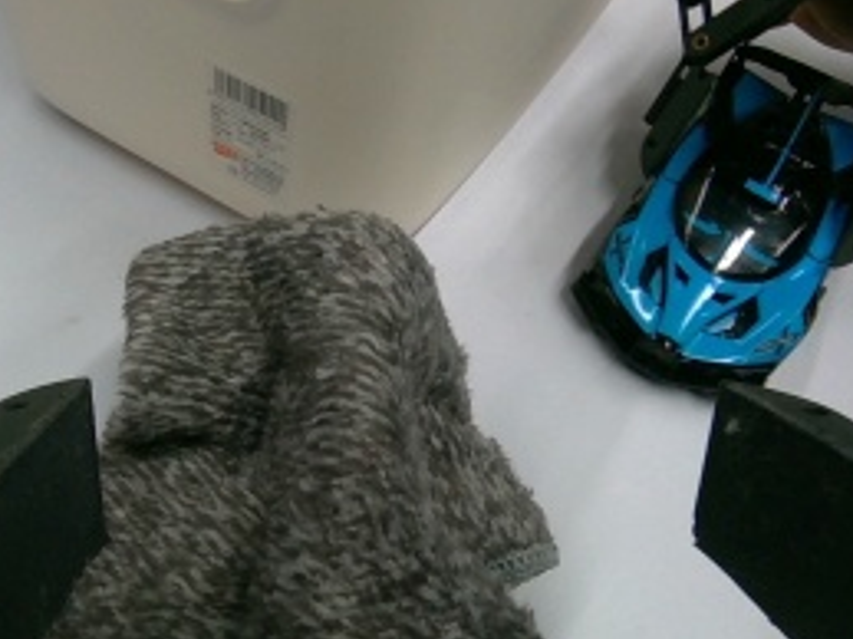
Which lies at the greater depth: the car at x=703, y=288 or the grey knitted cloth at x=294, y=624? Reply in plain English.
Probably the car.
Is the car at x=703, y=288's width bigger than 30 millimeters? True or false?
true
